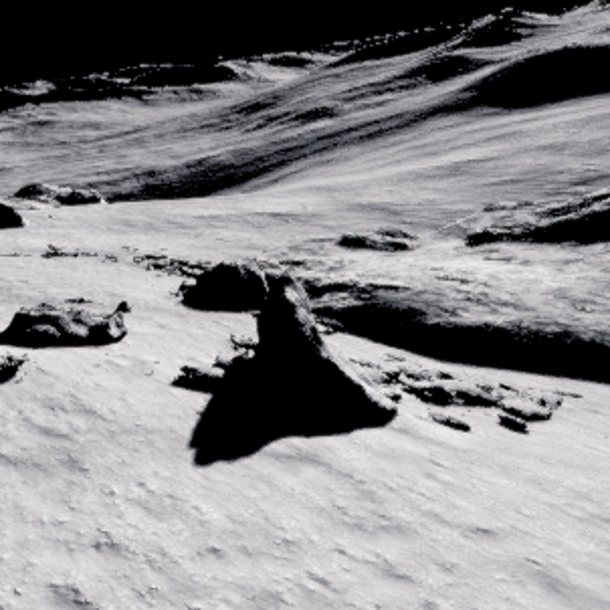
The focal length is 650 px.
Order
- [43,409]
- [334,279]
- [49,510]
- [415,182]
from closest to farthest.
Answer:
[49,510], [43,409], [334,279], [415,182]

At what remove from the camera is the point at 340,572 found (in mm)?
9213

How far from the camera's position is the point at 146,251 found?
4354cm

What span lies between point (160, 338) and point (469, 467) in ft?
31.7

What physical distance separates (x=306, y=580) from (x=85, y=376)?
7224 millimetres

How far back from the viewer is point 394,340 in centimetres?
2604

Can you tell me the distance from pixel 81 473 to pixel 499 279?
2433 cm

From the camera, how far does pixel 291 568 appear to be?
29.8 ft

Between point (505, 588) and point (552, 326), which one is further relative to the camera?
point (552, 326)

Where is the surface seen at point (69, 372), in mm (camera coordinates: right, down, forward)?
(-5315, 1532, 13954)

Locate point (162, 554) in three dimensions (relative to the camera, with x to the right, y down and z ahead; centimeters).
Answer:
(-196, 333, 875)

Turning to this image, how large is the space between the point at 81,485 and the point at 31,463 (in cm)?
103

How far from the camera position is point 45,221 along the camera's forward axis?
58324 millimetres

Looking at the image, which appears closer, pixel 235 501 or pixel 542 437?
pixel 235 501

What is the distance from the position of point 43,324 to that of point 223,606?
10.8 m

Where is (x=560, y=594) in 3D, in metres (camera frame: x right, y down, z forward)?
(3.23, 3.79, 9.75)

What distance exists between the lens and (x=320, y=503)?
1072 cm

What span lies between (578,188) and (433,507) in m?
56.6

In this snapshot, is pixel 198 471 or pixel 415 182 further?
pixel 415 182

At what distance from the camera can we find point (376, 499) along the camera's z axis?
11.1 m

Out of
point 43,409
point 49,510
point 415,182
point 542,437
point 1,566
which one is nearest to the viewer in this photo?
point 1,566

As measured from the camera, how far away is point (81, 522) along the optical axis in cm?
899

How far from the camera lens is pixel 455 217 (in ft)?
189
